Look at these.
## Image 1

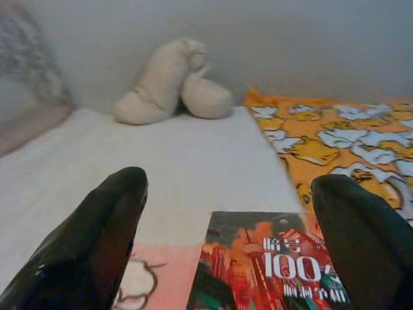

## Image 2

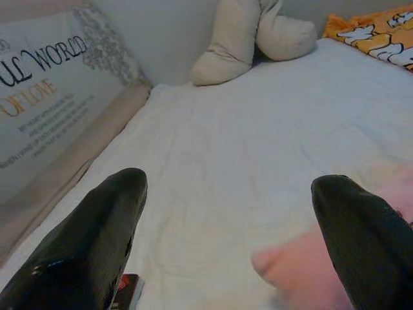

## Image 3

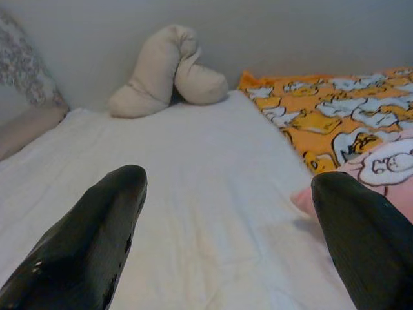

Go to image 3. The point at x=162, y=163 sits 64.9 centimetres from the camera.
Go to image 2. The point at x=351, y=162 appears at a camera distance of 42.3 centimetres.
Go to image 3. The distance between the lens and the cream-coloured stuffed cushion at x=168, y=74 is 104.5 centimetres.
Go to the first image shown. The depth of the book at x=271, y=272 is 21.9 centimetres.
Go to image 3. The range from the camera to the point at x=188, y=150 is 69.7 centimetres.
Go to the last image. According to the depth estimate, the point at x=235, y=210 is 45.4 centimetres from the camera.
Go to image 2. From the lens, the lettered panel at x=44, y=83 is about 74.7 centimetres away.
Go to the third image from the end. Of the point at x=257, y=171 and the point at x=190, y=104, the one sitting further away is the point at x=190, y=104.
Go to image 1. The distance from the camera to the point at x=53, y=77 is 116.9 centimetres.
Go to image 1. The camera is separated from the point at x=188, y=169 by 69.1 centimetres.
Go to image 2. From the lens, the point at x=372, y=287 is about 6.6 centimetres away.
